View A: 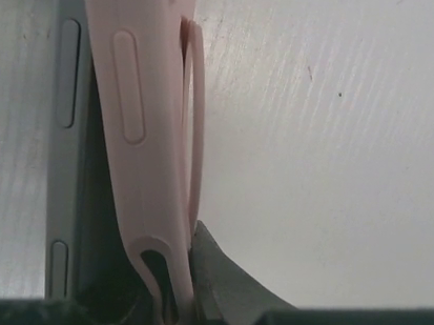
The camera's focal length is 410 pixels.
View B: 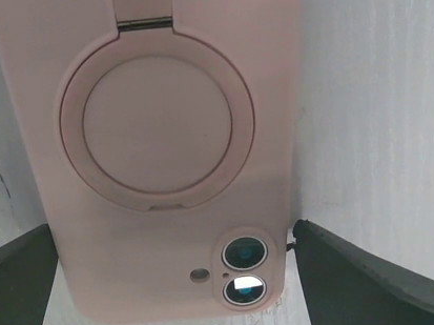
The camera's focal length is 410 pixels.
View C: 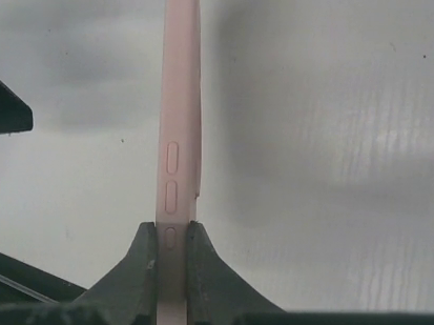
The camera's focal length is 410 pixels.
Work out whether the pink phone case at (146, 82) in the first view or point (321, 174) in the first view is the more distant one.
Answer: Point (321, 174) in the first view
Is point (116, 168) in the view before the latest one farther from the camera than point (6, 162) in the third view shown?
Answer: No
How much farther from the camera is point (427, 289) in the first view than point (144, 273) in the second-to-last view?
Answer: 66mm
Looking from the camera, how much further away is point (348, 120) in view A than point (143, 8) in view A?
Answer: Around 102mm
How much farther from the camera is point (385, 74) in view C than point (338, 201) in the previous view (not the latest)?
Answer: 68mm
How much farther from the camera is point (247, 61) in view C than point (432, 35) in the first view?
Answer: 107mm
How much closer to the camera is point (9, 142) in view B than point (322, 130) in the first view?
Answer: 24mm
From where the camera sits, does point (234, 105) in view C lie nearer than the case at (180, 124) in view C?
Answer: No
